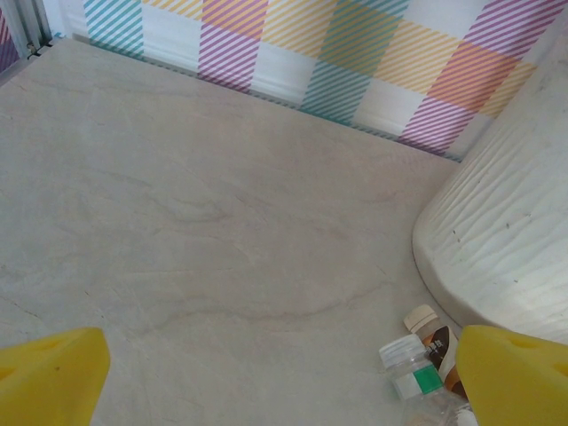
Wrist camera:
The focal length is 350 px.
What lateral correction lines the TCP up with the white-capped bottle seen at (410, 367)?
Close to 115 millimeters to the right.

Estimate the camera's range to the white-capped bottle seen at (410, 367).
The depth is 305 millimeters.

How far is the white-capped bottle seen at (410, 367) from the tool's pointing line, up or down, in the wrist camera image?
Jog 183 millimeters down.

